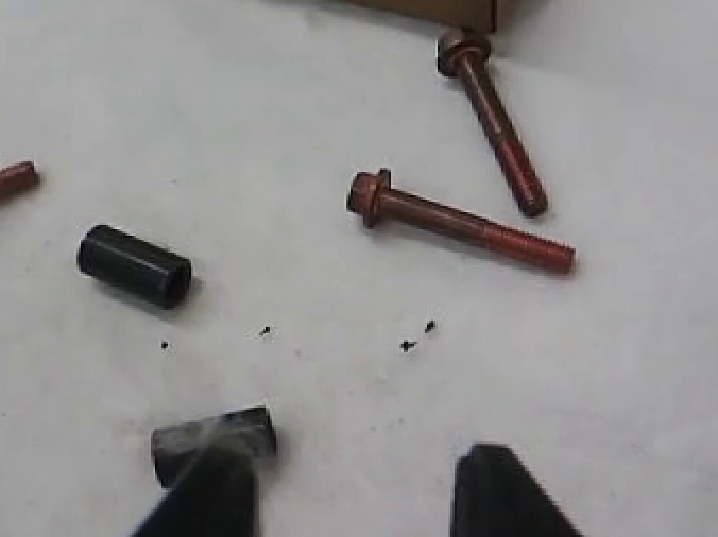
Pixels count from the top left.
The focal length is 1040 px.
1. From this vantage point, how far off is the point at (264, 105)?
37.4 cm
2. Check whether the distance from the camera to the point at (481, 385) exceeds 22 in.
no
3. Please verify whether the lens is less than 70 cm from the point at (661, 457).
yes
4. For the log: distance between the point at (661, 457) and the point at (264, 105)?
18.1 cm
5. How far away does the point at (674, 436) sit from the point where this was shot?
29.9 cm
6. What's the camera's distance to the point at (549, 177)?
34.5 cm
